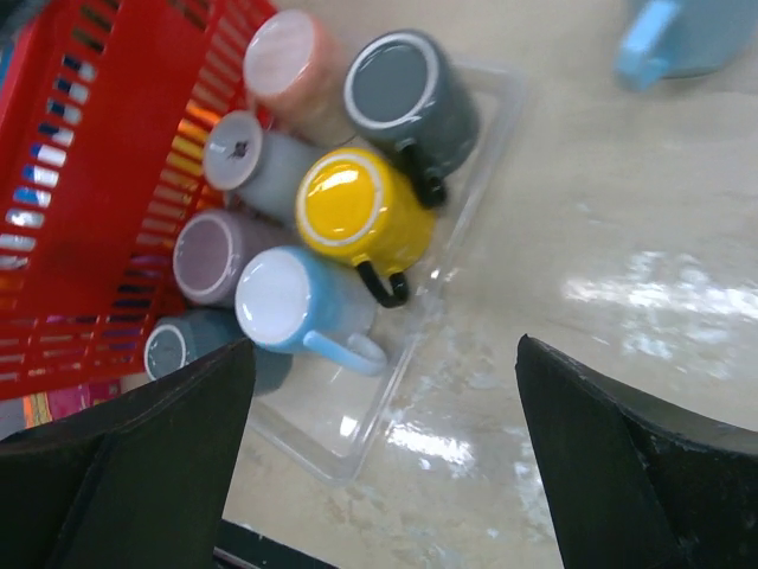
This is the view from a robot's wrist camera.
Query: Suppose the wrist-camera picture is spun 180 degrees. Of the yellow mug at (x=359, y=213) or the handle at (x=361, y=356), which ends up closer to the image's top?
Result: the handle
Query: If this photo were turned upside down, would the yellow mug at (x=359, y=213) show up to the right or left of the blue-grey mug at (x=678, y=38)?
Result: right
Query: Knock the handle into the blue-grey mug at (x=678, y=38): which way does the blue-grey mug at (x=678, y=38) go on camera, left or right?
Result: right
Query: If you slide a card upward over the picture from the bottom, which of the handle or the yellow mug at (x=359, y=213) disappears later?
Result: the yellow mug
